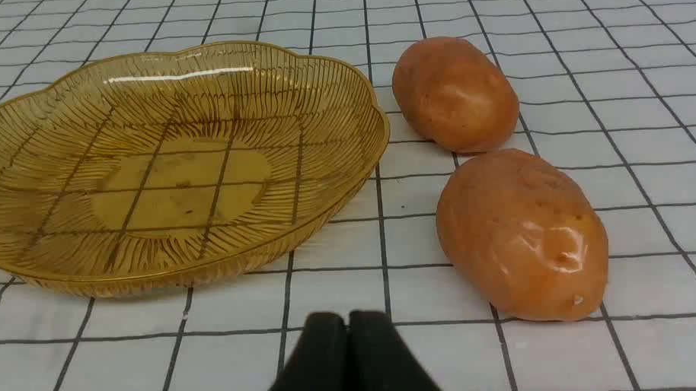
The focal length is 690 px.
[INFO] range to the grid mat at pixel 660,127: 44 cm
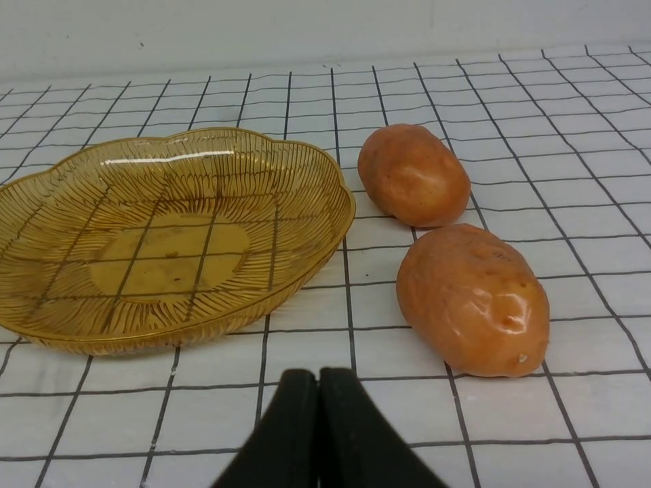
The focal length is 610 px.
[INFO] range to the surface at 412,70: 69 cm
